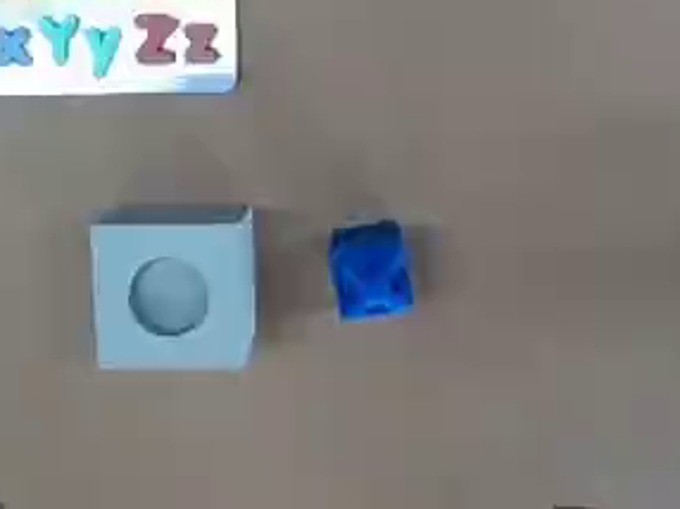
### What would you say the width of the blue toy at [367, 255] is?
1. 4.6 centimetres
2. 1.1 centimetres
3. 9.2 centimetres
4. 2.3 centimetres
1

